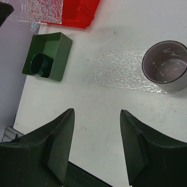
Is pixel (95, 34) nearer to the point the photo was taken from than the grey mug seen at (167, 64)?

no

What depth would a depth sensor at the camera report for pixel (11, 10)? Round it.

Pixel (11, 10) sits about 0.34 m away.

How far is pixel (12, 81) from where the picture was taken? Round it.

0.79 m or so.

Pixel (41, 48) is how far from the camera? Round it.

About 0.72 m from the camera.

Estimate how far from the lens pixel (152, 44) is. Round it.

Maybe 0.40 m.

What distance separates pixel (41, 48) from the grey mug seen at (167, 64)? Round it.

~0.57 m

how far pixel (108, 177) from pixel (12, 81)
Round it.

Just about 0.66 m.

